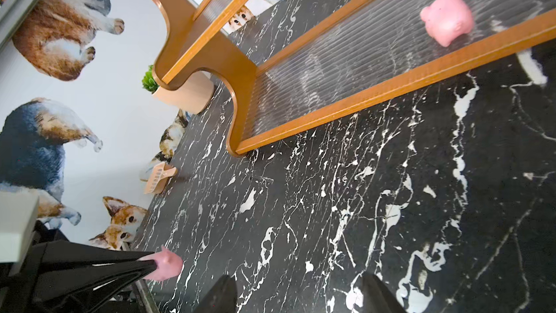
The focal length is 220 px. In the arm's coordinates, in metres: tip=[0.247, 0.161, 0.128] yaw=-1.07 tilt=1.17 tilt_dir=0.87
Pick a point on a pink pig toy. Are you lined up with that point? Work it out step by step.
Pink pig toy: at (448, 19)
Where the gripper would land if lowered straight down: (398, 298)
Error right in the image ≈ 0.101 m
Error up in the image ≈ 0.186 m
Image right, in the arm's axes = (cos(yaw), sin(yaw)) = (cos(-1.07), sin(-1.07)) = (0.480, -0.877)
Image up, in the arm's axes = (-sin(yaw), cos(yaw)) = (0.877, 0.480)
Move = error right × image right + error up × image up = 0.101 × (0.480, -0.877) + 0.186 × (0.877, 0.480) = (0.212, 0.001) m
New position = tip + move = (0.247, 0.161) + (0.212, 0.001) = (0.459, 0.162) m
Distance to move = √(0.212² + 0.001²) = 0.212 m
Lined up (within 0.02 m)? 0.212 ≥ 0.02, so no
